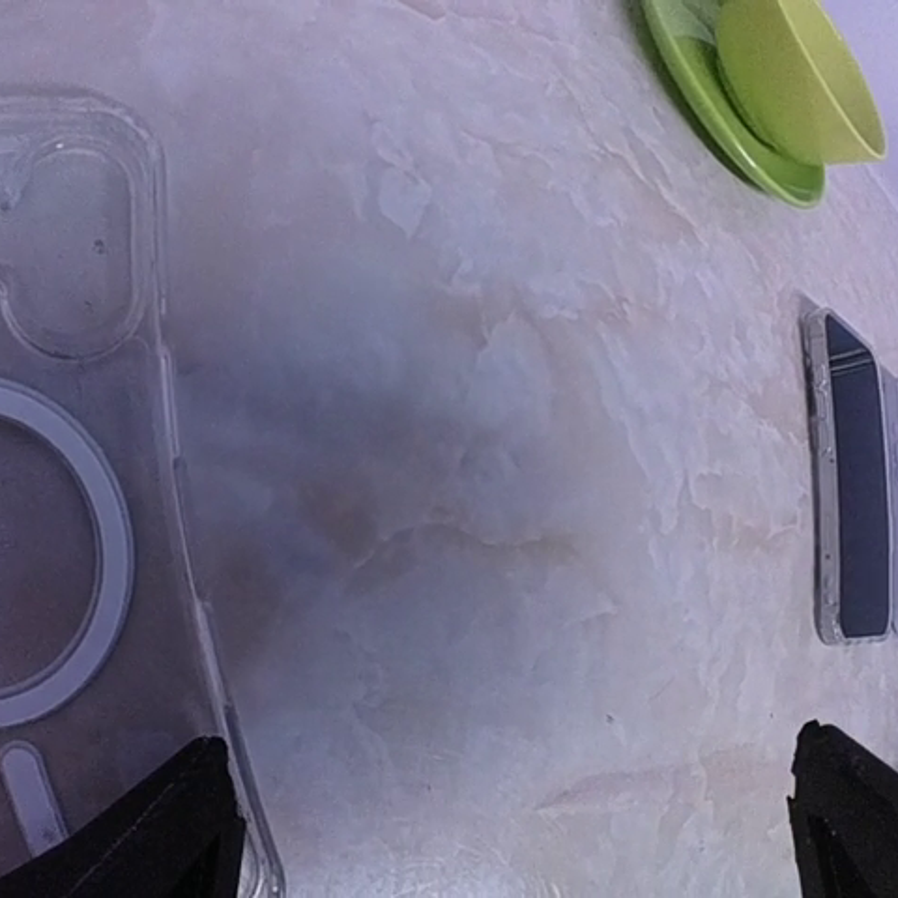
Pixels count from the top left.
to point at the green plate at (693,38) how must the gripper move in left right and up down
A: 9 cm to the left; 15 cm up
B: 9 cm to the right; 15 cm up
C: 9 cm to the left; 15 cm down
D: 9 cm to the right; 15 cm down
B
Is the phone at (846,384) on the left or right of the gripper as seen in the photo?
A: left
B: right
B
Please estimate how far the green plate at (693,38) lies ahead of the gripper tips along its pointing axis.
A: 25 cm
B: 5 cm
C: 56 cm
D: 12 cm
A
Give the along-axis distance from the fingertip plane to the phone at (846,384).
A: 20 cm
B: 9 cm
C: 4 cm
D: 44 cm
A
